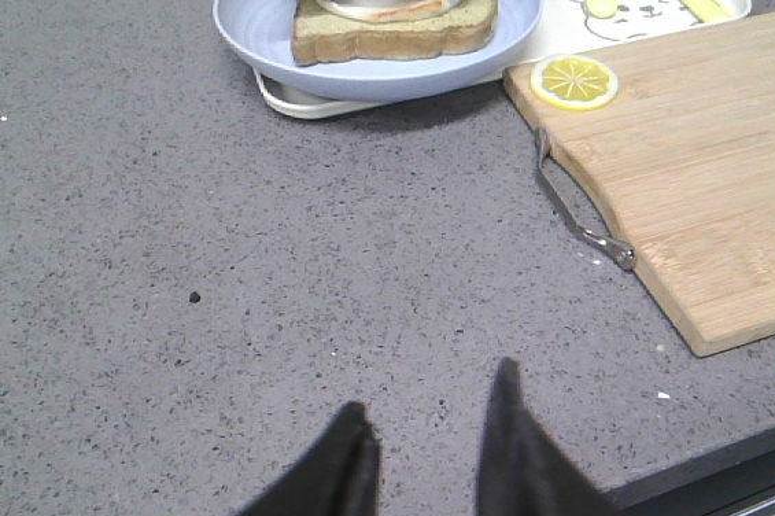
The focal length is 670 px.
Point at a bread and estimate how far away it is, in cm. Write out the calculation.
Position in the image: (324, 37)
Edge pixels: (294, 32), (491, 32)
Apparent size = 491 − 294 = 197 px
Actual size ≈ 13.1 cm
Distance from the camera = focal length × actual size ÷ apparent size = 670 × 13.1 ÷ 197 = 44.6 cm
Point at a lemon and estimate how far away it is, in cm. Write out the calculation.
Position in the image: (568, 81)
Edge pixels: (531, 83), (617, 83)
Apparent size = 617 − 531 = 86 px
Actual size ≈ 5.6 cm
Distance from the camera = focal length × actual size ÷ apparent size = 670 × 5.6 ÷ 86 = 43.6 cm
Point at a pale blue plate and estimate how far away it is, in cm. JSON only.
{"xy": [254, 26], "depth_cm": 47.6}
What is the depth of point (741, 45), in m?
0.472
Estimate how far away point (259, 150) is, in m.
0.424
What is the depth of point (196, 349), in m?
0.331
